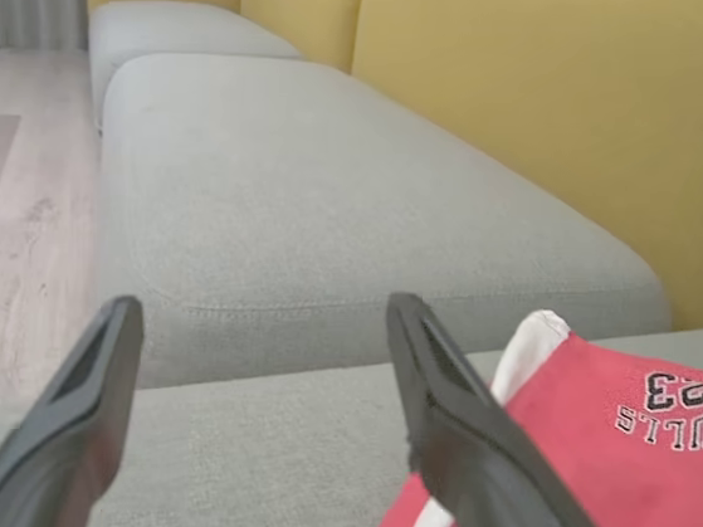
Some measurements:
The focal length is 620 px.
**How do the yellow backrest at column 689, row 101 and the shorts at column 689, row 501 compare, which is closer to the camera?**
shorts

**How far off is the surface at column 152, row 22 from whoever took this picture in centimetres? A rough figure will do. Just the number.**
174

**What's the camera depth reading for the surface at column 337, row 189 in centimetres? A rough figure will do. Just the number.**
67

